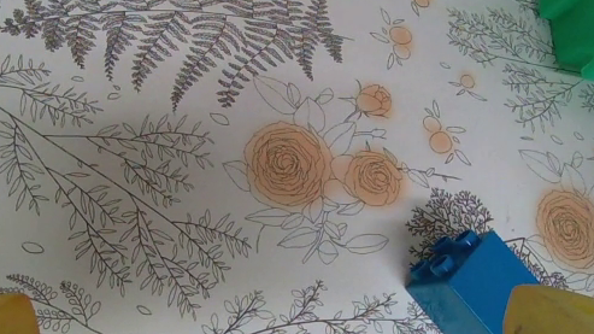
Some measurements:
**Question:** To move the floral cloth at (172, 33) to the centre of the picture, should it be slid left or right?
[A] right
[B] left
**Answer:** [A]

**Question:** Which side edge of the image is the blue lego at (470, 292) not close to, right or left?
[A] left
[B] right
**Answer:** [A]

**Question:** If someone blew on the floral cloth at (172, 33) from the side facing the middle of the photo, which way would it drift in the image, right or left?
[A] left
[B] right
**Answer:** [A]

